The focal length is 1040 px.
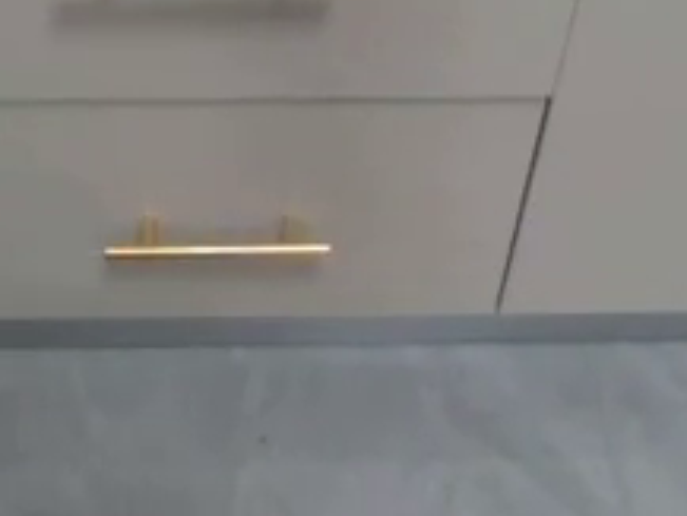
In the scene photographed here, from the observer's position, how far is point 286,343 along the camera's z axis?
0.881 metres

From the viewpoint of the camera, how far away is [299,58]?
24.55 inches

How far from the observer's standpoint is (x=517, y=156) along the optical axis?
711 millimetres

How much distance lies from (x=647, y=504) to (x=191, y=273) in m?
0.395

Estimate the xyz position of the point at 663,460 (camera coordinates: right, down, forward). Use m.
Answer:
(0.250, 0.159, 0.839)

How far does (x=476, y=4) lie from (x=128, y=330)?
0.412 m

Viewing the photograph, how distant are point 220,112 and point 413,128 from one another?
126 mm

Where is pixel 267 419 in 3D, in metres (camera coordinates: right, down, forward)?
(-0.063, 0.129, 0.841)

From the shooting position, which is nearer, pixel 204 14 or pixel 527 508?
pixel 204 14

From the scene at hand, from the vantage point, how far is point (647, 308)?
87.4 cm

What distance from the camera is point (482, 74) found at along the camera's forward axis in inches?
25.55

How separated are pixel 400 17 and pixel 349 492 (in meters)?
0.385

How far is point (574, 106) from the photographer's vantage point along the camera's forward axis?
67.8 centimetres

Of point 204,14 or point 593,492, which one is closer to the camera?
point 204,14

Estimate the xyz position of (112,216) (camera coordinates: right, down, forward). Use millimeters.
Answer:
(-163, -30, 721)

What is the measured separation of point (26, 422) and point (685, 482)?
20.60 inches

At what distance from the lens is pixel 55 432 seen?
82.5 cm

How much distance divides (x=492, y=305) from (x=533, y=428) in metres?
0.104

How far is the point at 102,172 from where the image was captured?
68.6cm

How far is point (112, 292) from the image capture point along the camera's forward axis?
0.797 metres
